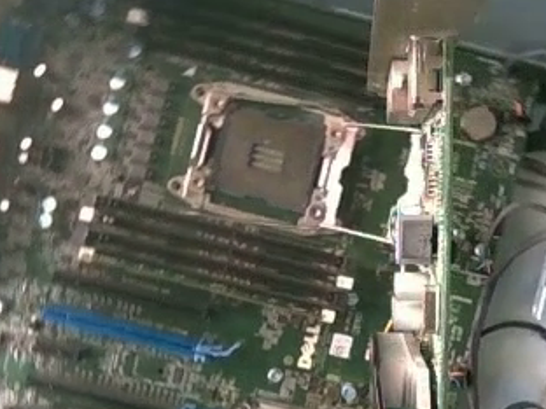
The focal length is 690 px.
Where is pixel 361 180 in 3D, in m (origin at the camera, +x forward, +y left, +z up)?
(0.401, -0.052, 0.014)

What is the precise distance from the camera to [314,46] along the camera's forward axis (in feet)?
1.332

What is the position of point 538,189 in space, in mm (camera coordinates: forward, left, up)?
(401, -160, 9)

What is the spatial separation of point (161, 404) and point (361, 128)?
0.197m

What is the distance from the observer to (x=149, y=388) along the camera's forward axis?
1.344ft

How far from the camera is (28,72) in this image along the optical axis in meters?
0.423

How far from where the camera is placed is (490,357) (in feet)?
1.303

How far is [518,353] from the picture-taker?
1.300 feet

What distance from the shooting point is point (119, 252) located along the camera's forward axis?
0.411 meters

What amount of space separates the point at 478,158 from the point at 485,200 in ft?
0.082

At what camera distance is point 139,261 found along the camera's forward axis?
1.347ft

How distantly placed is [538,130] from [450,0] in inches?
11.90

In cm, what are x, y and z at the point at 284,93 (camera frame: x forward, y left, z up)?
(40.7, -0.8, 6.4)

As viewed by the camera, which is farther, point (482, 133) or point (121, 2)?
point (121, 2)

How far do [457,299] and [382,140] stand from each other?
0.103 metres

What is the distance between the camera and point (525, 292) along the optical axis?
392 millimetres

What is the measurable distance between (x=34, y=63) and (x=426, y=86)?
0.330 m

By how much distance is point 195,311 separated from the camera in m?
0.405

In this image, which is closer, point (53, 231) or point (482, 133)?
point (482, 133)

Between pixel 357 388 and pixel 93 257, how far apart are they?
17.0cm
